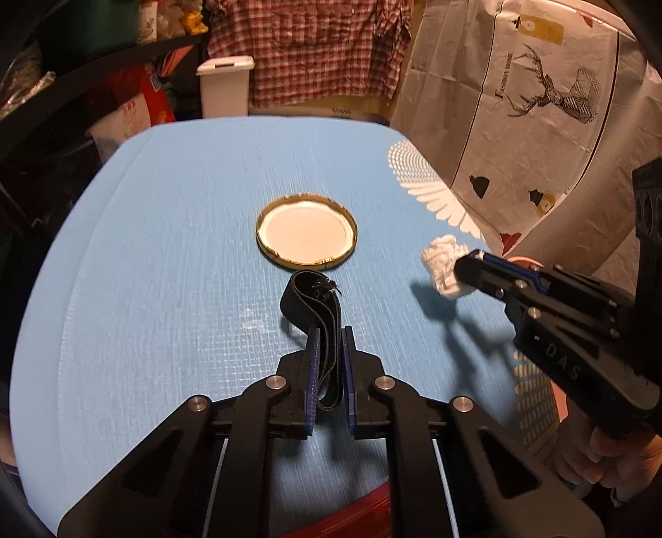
Input: Depth of the blue table located at (174, 215) from the viewer? [cm]
Output: 18.7 cm
Input: I need to know which is nearer the camera, the gold jar lid located at (306, 234) or the point at (374, 86).
Output: the gold jar lid located at (306, 234)
Input: How much distance separates the camera from the point at (481, 154)? [cm]
Output: 49.6 cm
Input: please estimate depth for the point at (479, 109)
[cm]
Output: 45.1 cm
Input: camera-to-point at (495, 119) minus camera-to-point at (243, 119)? [cm]
Output: 9.5 cm
Input: what depth is the point at (123, 251) at
[cm]
Output: 15.5 cm
Input: camera to the point at (410, 350) distance pls
[cm]
Output: 15.5 cm
